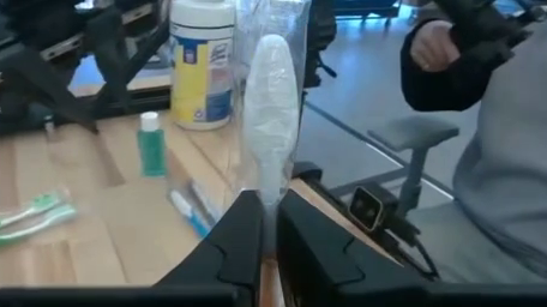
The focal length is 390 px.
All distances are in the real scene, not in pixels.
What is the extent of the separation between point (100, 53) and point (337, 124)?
2528 millimetres

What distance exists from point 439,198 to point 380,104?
1228 millimetres

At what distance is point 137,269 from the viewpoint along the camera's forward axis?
1.287ft

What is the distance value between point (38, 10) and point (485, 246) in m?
0.827

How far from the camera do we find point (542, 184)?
0.724m

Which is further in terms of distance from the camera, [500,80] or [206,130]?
[500,80]

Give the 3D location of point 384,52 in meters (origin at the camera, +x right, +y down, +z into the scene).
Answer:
(1.254, -1.159, 4.526)

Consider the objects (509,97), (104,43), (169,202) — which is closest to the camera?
(104,43)

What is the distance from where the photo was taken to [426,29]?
0.670 metres

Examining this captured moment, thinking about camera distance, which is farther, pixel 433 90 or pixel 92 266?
pixel 433 90

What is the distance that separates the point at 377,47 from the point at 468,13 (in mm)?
4375

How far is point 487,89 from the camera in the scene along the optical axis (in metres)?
0.803

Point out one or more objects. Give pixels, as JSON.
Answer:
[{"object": "wrapped toothbrush", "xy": [268, 98]}]

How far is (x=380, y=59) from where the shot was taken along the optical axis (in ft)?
14.013

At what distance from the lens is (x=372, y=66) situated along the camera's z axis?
4027mm

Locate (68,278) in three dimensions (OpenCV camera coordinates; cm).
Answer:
(-20.3, 12.5, 37.1)

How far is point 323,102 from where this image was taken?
3058 mm

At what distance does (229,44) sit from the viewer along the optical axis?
2.021ft
